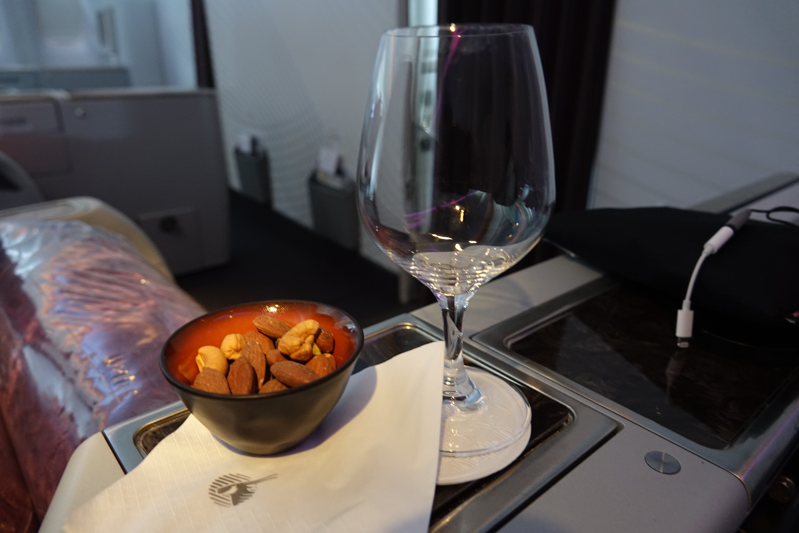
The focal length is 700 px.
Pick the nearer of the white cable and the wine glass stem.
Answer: The wine glass stem
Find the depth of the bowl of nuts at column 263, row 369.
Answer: 11.2 in
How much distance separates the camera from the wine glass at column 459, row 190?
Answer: 11.1 in
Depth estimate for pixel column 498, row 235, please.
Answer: 11.6 in
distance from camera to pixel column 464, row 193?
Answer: 11.2 in
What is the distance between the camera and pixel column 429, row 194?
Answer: 11.4 in
